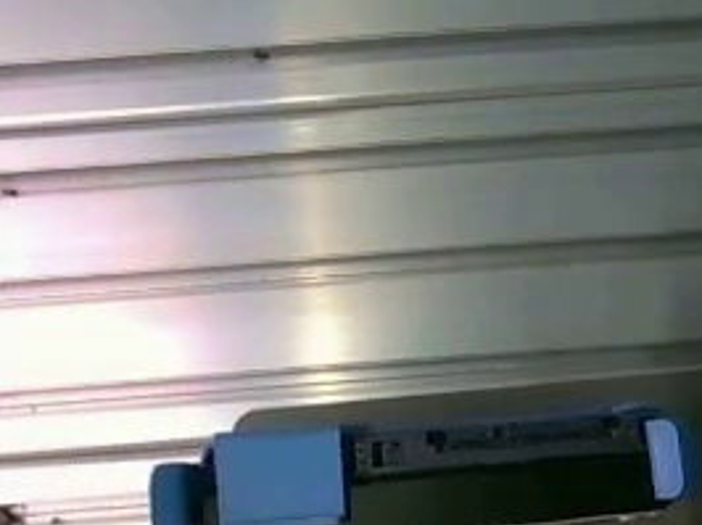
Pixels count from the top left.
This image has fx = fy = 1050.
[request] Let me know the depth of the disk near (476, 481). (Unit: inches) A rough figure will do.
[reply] 9in
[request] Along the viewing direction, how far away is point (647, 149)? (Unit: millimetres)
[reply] 383mm
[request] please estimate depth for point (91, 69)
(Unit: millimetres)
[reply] 419mm
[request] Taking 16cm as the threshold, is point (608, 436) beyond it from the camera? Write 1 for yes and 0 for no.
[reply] 1
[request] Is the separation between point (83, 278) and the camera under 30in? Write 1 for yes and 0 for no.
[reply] 1
